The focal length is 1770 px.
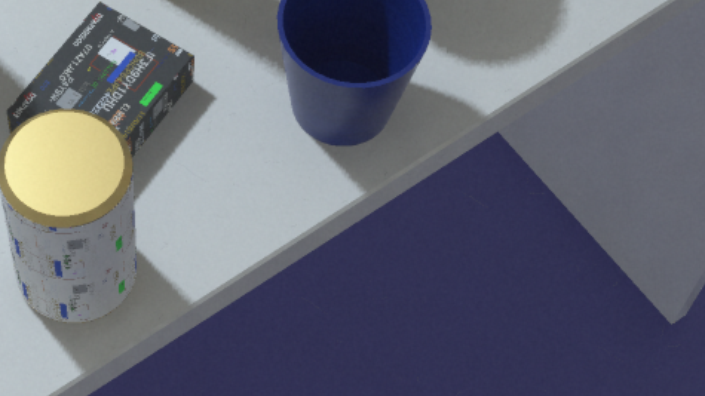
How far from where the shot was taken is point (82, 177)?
0.850 m

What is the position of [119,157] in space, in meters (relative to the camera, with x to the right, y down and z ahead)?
(-0.113, -0.019, 0.856)

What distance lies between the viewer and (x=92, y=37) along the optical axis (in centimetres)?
99.7

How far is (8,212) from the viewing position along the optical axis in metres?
0.858

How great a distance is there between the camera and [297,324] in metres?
1.833

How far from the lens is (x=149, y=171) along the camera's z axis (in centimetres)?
99.3

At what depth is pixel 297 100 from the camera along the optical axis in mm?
981

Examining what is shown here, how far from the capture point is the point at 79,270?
0.885 meters

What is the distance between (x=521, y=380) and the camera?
71.89 inches

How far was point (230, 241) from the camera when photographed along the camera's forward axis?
3.204 ft
